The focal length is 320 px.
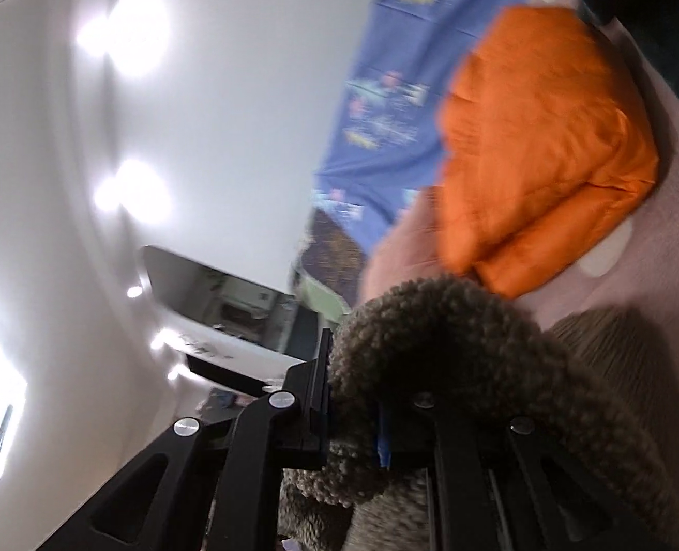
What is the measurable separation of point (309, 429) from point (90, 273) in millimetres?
3062

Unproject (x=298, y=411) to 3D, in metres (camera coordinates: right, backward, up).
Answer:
(-0.011, -0.079, -0.036)

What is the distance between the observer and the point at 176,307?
355.3 cm

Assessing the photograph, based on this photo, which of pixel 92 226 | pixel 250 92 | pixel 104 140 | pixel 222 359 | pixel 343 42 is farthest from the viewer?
pixel 222 359

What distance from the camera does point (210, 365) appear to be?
4.050 meters

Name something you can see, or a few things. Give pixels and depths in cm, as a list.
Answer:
- orange jacket (545,144): 17.5 cm

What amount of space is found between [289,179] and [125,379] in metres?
3.385

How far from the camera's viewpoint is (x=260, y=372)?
374.4cm

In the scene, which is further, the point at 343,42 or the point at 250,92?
the point at 250,92

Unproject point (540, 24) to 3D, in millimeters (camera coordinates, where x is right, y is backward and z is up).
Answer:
(210, -204, 263)

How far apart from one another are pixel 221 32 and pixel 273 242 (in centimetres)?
126.6

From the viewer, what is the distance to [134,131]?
1528 millimetres

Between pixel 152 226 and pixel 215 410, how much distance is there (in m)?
3.203

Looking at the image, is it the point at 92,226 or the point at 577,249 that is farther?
the point at 92,226

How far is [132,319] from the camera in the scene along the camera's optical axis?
2.913 m

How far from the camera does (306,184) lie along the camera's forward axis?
61.54 inches

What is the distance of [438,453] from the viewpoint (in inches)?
2.36

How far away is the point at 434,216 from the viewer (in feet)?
1.365
